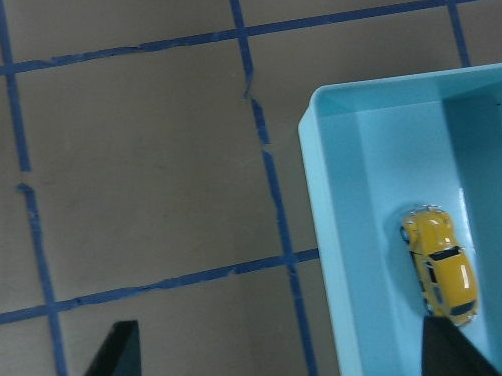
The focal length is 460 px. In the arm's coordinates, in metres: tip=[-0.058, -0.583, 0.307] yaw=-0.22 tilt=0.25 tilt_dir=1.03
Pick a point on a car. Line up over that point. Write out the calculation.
Car: pixel (442, 262)
Spot straight below the gripper: (232, 265)
Error right in the picture ≈ 0.196 m
Error up in the picture ≈ 0.002 m
Picture right, in the arm's axes = (cos(yaw), sin(yaw)) = (cos(-0.22), sin(-0.22)) = (0.976, -0.218)
Picture up, in the arm's axes = (-sin(yaw), cos(yaw)) = (0.218, 0.976)
Move = error right × picture right + error up × picture up = 0.196 × (0.976, -0.218) + 0.002 × (0.218, 0.976) = (0.192, -0.041) m
Target = tip + move = (-0.058, -0.583) + (0.192, -0.041) = (0.134, -0.624) m
Distance to move = √(0.192² + (-0.041)²) = 0.196 m
Lined up to begin with (within 0.02 m)? 0.196 ≥ 0.02, so no
